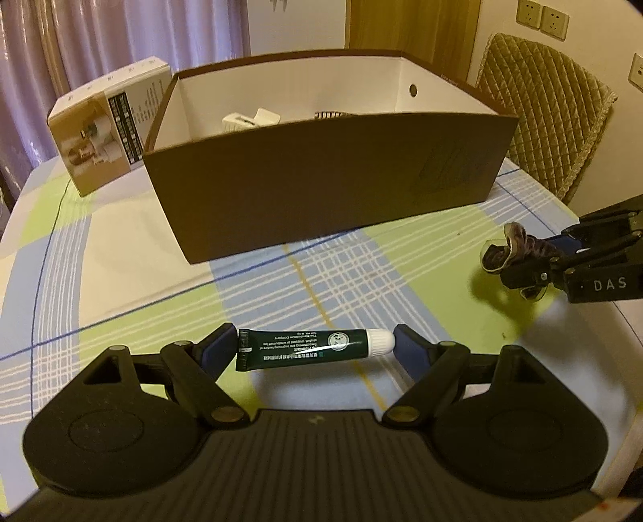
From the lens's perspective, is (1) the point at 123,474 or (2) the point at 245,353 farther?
(2) the point at 245,353

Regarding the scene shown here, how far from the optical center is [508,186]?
13.51 inches

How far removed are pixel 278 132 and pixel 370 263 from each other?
0.446 ft

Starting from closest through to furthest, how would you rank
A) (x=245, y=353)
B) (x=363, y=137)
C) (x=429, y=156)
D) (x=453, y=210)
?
(x=245, y=353)
(x=363, y=137)
(x=429, y=156)
(x=453, y=210)

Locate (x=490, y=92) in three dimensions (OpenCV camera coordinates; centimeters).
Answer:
(52.5, -49.2, 68.9)

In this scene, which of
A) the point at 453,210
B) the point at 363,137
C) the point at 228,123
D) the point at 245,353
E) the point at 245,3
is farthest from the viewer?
the point at 245,3

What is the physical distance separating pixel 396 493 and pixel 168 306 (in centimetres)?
23.6

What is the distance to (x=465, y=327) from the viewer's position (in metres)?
0.215

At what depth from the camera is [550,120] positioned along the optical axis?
55.5cm

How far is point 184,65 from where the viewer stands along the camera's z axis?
41.93 inches

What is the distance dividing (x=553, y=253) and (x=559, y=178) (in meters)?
0.688

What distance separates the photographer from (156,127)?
20.7 cm

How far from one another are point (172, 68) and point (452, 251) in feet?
4.565

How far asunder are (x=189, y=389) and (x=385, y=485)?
5.4cm

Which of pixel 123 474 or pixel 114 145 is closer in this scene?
pixel 123 474

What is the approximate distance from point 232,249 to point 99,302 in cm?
14.2

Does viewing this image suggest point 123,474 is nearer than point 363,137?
Yes

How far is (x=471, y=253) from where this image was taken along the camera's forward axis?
266 mm

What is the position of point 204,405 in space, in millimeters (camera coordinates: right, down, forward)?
(-27, 36, 63)

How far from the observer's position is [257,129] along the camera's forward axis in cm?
17.9

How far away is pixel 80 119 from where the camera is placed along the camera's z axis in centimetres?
25.9

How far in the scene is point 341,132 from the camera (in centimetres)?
19.9

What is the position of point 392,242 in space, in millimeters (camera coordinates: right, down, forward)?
(71, -12, 274)
